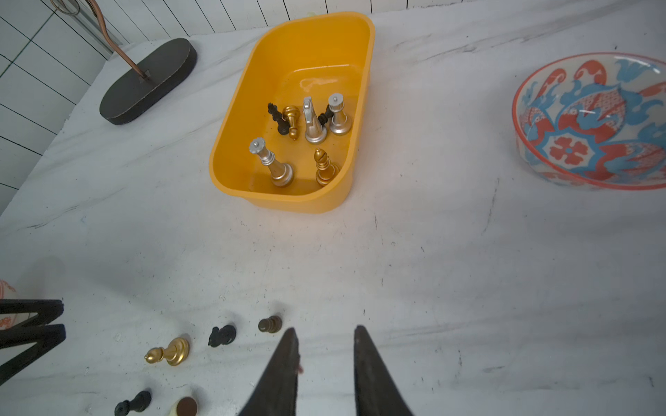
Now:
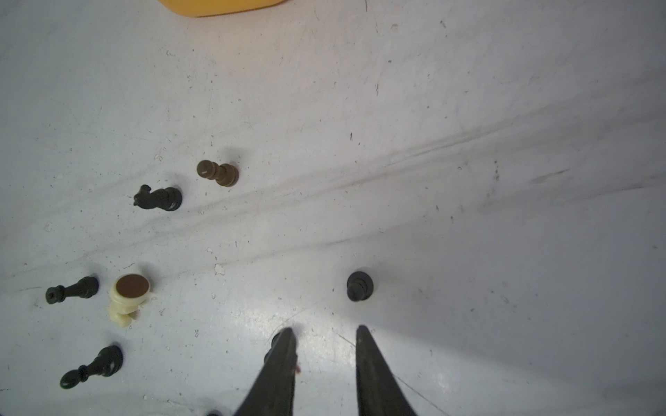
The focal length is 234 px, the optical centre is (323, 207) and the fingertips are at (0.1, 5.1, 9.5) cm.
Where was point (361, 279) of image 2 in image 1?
out of view
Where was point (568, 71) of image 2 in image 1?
[499, 296]
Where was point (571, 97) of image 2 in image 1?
[501, 315]
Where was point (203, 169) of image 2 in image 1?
[263, 326]
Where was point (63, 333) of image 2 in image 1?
out of view
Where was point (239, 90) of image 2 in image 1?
[289, 261]
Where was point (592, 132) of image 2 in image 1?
[515, 342]
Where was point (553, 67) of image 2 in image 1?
[489, 292]
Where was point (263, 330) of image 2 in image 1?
out of view
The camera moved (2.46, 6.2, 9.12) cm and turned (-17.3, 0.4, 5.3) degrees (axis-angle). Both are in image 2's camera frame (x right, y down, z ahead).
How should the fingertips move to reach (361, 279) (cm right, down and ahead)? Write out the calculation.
Same point in image 1: out of view, so can't triangulate
Depth: about 13.6 cm
Right of the camera: about 2.2 cm
Down from the camera: about 3.9 cm
From the fingertips = (right, down, depth) - fingertips = (2.2, 3.9, 13.6) - (0.1, 5.1, 9.5) = (2.1, -1.2, 4.1) cm
Would closing now pinch that exact spot? no
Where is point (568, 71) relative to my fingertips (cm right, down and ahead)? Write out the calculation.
Same point in image 1: (499, 296)
Lens distortion: small, but non-square pixels can throw off triangulation
Depth: about 12.1 cm
Right of the camera: about 12.7 cm
Down from the camera: about -6.6 cm
From the fingertips = (right, down, depth) - fingertips = (12.7, -6.6, 12.1) - (0.1, 5.1, 9.5) = (12.6, -11.7, 2.6) cm
Would closing now pinch that exact spot? no
